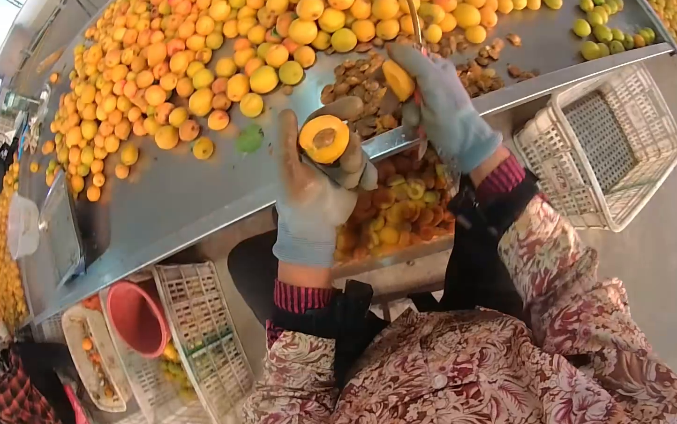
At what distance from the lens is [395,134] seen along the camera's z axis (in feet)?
1.174

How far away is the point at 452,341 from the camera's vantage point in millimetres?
238

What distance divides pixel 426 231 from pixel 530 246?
0.403 m

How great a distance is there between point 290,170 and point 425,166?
0.519m

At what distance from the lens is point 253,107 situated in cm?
42.4

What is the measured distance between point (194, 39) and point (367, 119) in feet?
1.295

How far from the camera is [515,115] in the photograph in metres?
0.689

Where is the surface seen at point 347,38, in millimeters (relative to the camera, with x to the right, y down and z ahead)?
(13, -279, 405)

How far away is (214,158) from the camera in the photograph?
1.548 feet

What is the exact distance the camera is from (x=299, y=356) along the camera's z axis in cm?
26.9

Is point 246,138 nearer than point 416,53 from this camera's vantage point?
No

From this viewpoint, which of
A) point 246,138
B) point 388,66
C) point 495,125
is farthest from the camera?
point 495,125

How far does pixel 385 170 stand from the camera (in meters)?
0.674

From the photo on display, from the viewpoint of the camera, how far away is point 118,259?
0.674 m

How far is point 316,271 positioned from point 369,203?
36.3 cm

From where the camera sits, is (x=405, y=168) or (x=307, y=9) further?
(x=405, y=168)

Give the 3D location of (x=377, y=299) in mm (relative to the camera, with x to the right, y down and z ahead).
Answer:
(119, 273, 863)

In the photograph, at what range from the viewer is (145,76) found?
1.449 ft

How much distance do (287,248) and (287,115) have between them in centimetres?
12.5

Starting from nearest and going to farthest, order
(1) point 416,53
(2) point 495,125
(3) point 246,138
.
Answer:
1. (1) point 416,53
2. (3) point 246,138
3. (2) point 495,125

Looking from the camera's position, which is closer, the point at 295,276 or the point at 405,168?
the point at 295,276

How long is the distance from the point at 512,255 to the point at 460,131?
0.132 metres

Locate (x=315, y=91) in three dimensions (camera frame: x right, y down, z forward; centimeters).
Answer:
(-3.9, -19.9, 45.0)
